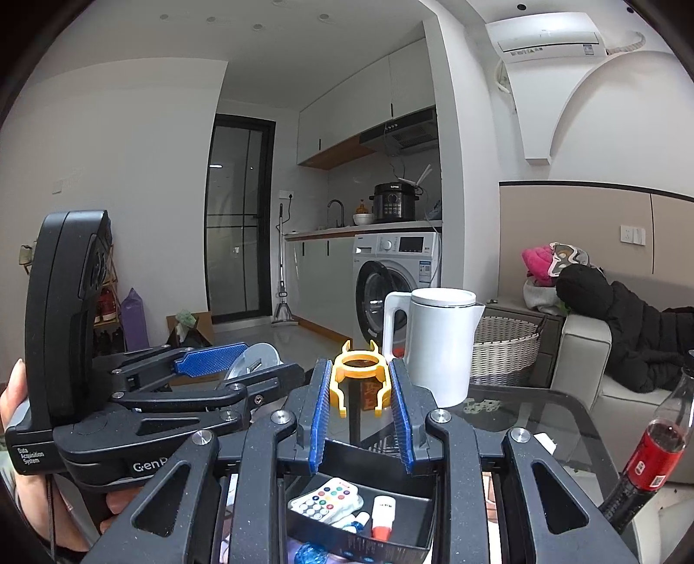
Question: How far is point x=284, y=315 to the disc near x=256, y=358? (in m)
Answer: 2.55

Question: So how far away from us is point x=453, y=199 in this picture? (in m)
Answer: 1.16

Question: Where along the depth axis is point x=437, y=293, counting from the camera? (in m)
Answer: 0.51

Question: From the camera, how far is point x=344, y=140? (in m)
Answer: 1.94

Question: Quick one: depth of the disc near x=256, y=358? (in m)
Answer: 0.17

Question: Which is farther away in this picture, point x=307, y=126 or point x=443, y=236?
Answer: point x=307, y=126

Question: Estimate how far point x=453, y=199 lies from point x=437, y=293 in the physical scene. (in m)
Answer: 0.85

